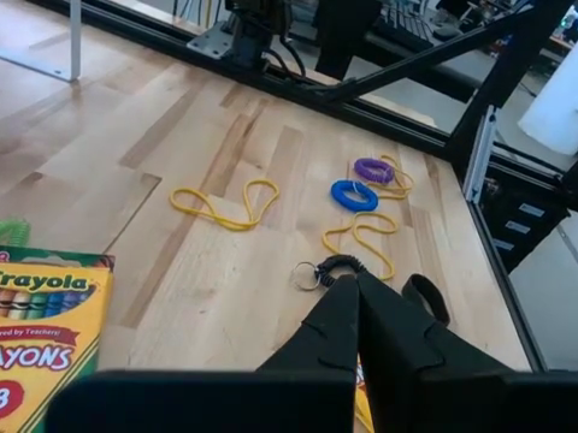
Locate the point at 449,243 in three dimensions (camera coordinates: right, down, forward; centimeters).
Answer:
(18.5, 3.1, 43.5)

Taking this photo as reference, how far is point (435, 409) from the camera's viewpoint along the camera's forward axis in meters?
0.051

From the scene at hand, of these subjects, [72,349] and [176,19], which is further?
[176,19]

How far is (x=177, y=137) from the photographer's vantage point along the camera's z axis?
430 millimetres

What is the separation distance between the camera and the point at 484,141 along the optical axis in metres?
0.551

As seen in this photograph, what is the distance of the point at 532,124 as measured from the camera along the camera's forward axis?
11.676 ft

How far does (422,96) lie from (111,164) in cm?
76.8

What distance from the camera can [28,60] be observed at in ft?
1.478

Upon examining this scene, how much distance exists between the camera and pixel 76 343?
0.221 meters

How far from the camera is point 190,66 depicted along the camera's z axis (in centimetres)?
57.7

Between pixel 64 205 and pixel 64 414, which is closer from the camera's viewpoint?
pixel 64 414

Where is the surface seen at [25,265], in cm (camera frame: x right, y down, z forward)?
(-15.5, 2.9, 24.2)

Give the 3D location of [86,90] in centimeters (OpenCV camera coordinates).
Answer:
(-22.0, -13.7, 44.3)

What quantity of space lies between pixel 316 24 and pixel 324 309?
93.9 cm

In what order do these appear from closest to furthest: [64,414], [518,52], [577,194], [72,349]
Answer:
[64,414], [72,349], [518,52], [577,194]

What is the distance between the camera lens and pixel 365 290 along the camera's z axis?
0.092 m

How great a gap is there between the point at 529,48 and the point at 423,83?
39.2cm

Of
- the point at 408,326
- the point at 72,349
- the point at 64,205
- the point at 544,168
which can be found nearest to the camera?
the point at 408,326

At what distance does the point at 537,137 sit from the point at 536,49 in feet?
12.193

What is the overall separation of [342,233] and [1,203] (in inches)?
10.91

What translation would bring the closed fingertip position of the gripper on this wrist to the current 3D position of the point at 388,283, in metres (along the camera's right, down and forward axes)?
(0.073, 0.042, 0.246)

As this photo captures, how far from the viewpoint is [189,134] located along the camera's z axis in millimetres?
443

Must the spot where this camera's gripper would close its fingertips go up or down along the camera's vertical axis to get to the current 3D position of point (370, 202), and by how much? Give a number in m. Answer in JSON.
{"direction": "up", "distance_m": 0.036}

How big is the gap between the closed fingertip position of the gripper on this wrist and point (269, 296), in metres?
0.201

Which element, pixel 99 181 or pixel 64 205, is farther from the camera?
pixel 99 181

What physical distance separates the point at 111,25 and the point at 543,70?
18.188ft

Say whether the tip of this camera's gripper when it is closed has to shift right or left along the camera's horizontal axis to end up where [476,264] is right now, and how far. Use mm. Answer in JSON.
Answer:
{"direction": "right", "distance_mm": 191}
